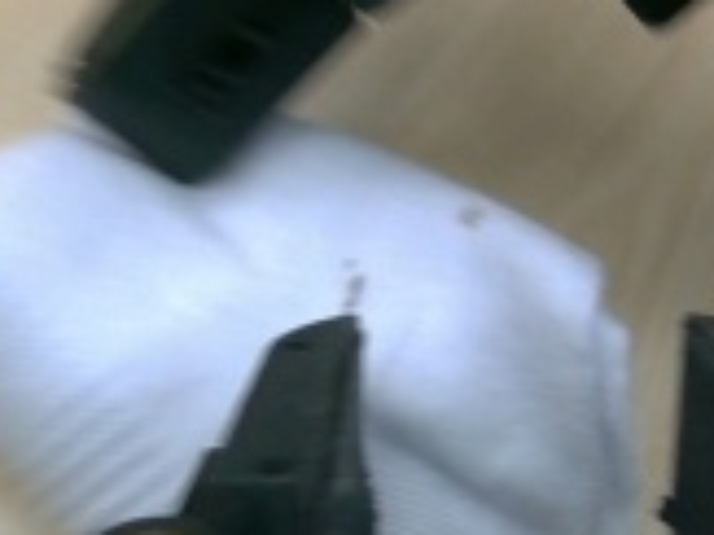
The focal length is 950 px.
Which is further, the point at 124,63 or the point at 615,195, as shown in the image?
the point at 615,195

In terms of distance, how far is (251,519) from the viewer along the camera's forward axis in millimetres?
68

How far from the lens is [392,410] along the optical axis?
0.102 m

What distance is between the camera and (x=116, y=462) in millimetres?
101

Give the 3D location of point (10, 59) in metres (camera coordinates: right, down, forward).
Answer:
(-0.060, -0.036, 0.175)

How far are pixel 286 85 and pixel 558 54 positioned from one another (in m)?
0.096

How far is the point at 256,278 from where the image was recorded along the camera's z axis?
0.363 ft

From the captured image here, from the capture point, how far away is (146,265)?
0.124 metres

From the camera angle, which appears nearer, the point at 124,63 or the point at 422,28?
the point at 124,63

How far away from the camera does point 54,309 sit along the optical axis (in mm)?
120

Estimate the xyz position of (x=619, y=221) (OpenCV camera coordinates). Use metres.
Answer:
(0.053, -0.009, 0.189)

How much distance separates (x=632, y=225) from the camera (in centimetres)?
18.9

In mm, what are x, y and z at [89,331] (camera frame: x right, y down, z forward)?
(-31, 8, 113)

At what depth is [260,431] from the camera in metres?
0.075

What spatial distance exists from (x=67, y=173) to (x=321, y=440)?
0.244ft

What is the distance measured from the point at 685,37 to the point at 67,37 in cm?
13.6

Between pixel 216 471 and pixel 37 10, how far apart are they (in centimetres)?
13.5

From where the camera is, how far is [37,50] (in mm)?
177

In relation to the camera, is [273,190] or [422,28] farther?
[422,28]
